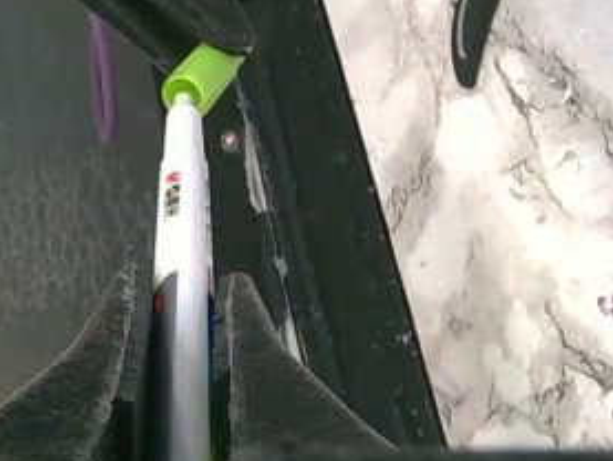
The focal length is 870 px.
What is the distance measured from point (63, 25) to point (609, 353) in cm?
43.7

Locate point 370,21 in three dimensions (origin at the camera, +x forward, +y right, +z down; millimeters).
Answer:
(442, 32, -107)

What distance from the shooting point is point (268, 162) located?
0.468m

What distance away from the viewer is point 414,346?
398mm

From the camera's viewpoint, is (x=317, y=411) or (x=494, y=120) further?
(x=494, y=120)

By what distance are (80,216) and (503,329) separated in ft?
0.983

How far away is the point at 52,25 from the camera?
0.616 m

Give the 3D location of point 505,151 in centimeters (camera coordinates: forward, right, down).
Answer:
(38.5, 8.6, -3.5)

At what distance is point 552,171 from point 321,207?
0.391 ft

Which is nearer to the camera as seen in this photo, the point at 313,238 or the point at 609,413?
the point at 609,413

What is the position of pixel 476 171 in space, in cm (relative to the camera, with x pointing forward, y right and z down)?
(39.2, 7.5, -2.6)

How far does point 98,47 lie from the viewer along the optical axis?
57.4 cm

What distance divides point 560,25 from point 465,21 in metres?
0.042

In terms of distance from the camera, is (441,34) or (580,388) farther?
(441,34)

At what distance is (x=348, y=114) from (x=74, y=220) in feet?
0.718

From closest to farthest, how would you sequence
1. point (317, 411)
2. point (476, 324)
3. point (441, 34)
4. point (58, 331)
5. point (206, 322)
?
point (317, 411)
point (206, 322)
point (476, 324)
point (441, 34)
point (58, 331)

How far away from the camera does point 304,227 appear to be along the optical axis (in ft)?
1.467

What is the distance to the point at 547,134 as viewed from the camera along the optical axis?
374 mm

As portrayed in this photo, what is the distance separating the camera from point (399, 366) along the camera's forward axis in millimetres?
401

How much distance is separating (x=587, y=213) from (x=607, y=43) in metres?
0.072

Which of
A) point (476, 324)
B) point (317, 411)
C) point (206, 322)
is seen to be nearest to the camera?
point (317, 411)

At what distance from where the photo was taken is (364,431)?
0.084 metres

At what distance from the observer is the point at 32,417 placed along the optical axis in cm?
8.5
